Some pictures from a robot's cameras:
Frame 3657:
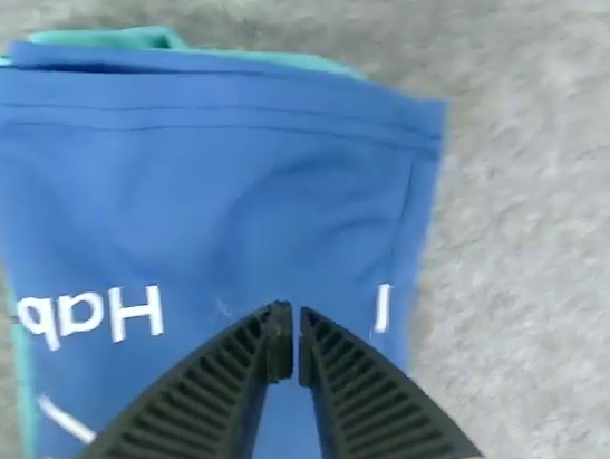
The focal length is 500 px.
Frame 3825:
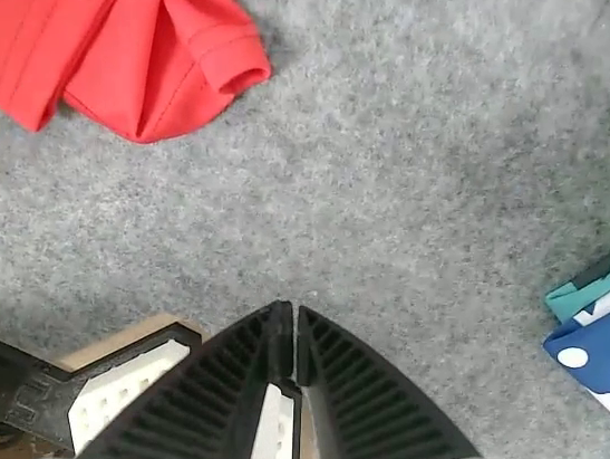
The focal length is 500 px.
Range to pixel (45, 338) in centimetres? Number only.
23.5
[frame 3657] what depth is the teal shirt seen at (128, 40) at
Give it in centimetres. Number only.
18.7
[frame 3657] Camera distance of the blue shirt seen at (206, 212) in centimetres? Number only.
19.3
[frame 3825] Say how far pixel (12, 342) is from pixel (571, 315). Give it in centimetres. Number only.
25.0
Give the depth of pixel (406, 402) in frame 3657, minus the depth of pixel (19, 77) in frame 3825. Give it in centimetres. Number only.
-8.5
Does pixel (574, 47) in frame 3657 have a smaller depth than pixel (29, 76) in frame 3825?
no
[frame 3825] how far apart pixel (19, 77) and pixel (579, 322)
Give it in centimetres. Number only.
23.5
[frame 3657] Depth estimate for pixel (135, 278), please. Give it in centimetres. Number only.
18.8
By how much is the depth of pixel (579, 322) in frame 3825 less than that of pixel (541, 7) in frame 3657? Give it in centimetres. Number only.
3.2
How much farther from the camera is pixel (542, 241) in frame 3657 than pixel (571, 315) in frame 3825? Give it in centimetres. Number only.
3.9
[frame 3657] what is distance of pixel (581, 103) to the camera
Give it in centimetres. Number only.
25.0
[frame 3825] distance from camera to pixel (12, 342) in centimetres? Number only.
23.6
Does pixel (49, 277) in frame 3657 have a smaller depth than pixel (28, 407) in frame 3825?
yes
